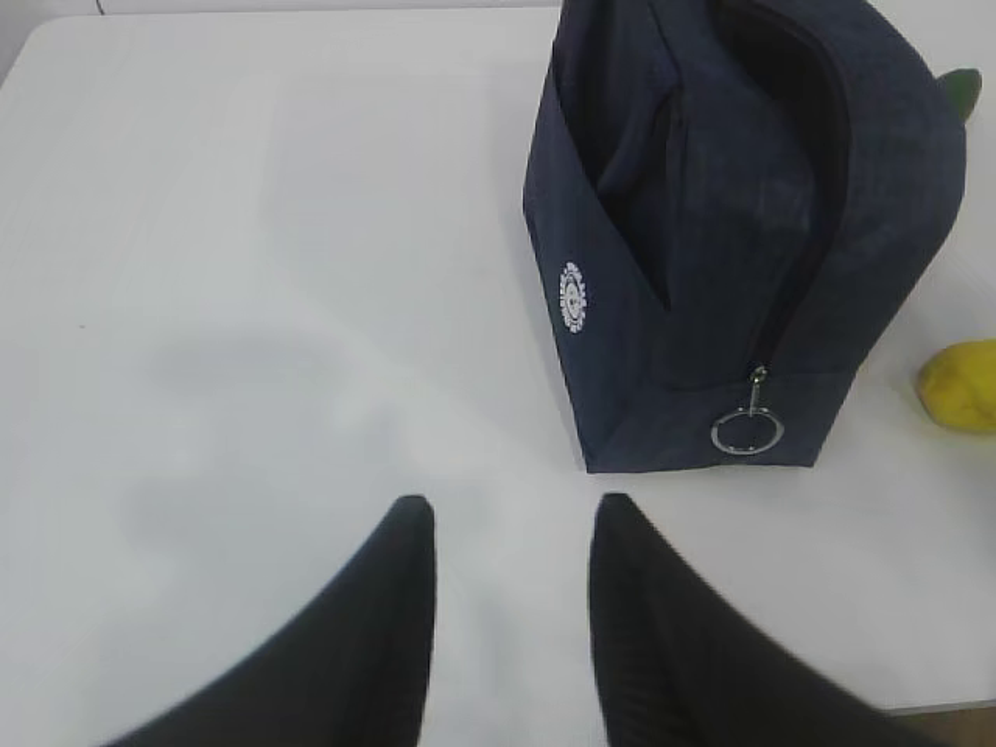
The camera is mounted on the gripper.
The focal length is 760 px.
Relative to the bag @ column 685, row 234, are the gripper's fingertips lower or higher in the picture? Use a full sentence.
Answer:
In the picture, the gripper's fingertips appear lower than the bag @ column 685, row 234.
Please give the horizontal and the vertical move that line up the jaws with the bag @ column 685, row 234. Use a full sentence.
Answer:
The offset is 6.2 cm to the right and 1.4 cm up.
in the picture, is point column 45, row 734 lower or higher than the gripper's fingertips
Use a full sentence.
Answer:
In the picture, point column 45, row 734 appears lower than the gripper's fingertips.
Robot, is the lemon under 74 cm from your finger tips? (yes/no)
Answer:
yes
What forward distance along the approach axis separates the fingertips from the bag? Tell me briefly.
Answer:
Roughly 16.2 cm ahead of the tips.
